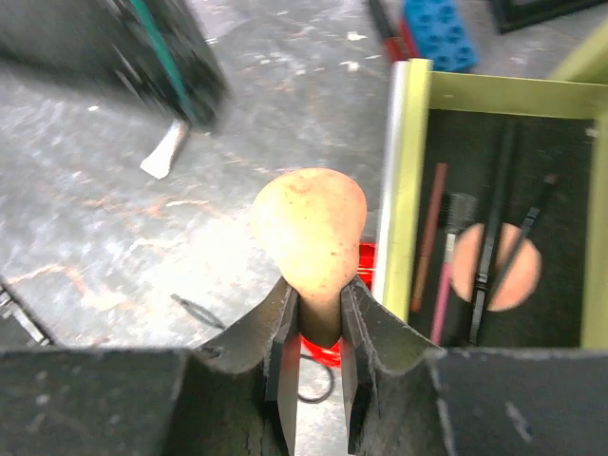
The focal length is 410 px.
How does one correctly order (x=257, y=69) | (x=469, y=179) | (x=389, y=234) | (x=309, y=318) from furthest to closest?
(x=257, y=69) → (x=469, y=179) → (x=389, y=234) → (x=309, y=318)

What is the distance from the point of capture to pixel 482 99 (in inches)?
10.60

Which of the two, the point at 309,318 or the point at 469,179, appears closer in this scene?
the point at 309,318

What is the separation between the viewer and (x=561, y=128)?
277 millimetres

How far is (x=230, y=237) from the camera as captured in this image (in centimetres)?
33.2

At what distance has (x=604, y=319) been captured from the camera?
0.242 meters

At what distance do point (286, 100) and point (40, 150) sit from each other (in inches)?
8.62

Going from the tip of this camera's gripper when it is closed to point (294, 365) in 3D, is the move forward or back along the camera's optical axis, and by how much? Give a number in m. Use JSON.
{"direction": "back", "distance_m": 0.046}

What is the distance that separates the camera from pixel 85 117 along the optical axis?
1.181 feet

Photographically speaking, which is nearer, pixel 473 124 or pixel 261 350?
pixel 261 350

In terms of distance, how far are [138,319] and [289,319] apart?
283mm

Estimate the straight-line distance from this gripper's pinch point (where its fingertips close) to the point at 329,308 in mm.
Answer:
30

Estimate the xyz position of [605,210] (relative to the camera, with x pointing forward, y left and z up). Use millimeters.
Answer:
(253, -195, 11)

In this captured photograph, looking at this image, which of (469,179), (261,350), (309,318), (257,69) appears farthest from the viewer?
(257,69)

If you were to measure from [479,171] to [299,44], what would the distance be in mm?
175

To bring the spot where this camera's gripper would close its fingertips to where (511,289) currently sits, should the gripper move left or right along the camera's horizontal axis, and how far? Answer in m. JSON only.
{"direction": "right", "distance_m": 0.131}

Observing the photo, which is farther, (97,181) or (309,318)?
(97,181)

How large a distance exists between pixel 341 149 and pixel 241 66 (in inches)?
4.31

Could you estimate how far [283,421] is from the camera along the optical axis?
80 mm

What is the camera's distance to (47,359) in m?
0.034

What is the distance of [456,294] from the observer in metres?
0.275

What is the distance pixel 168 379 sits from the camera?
0.033m

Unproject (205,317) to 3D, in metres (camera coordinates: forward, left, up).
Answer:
(0.331, 0.078, -0.072)

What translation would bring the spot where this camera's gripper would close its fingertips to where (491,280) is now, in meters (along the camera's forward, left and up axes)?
(0.112, -0.116, -0.017)

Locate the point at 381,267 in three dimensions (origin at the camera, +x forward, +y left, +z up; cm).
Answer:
(23.9, -4.6, -2.3)

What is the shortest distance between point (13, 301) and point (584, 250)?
0.449 meters

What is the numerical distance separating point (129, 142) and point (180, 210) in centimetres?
7.4
